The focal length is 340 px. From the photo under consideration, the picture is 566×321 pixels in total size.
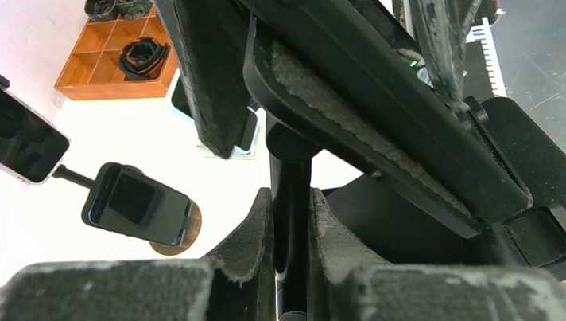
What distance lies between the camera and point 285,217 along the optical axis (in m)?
0.11

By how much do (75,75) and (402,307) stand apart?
865mm

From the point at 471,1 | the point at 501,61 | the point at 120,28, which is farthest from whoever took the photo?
the point at 120,28

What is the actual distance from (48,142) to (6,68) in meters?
0.36

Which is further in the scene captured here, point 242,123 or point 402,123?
point 242,123

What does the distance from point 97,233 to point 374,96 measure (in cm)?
62.5

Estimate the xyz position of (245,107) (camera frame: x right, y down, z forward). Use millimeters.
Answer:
(-15, -22, 141)

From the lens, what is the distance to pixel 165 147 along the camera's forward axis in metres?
0.63

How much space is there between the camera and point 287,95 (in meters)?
0.08

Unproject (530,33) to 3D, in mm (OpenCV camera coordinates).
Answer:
(387, -199, 510)

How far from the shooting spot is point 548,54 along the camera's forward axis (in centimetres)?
48.7

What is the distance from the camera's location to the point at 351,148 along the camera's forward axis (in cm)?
8.5

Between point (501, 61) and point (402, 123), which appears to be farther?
point (501, 61)

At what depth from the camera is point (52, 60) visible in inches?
29.35

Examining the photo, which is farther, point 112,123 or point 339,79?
point 112,123

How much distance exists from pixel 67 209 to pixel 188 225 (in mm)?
274

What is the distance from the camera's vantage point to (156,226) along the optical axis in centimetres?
45.6

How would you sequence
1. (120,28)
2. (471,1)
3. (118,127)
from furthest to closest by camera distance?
(120,28) → (118,127) → (471,1)

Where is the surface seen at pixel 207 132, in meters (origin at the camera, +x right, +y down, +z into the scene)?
(-0.027, -0.010, 0.126)

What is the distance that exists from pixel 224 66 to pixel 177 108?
0.34 m

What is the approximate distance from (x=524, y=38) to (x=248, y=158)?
1.550ft

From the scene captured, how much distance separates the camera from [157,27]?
73.6 centimetres

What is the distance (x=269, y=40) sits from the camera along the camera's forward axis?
3.05 inches
